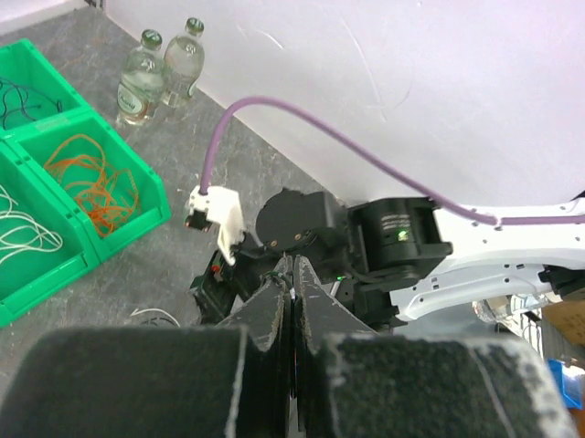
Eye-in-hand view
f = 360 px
hey which is further back, the spot at pixel 265,297 or the spot at pixel 93,305
The spot at pixel 93,305 is the more distant one.
Between the spot at pixel 325,211 and the spot at pixel 305,88, how much farther out is the latter?
The spot at pixel 305,88 sits 412 millimeters further back.
Is the distance from the camera to the spot at pixel 62,316 greater than the distance to the spot at pixel 331,148? Yes or no?
no
How distant is the spot at pixel 325,211 from the spot at pixel 305,88?
Around 484 millimeters.
Estimate the distance between the camera and the spot at pixel 89,41.
About 662 millimeters.
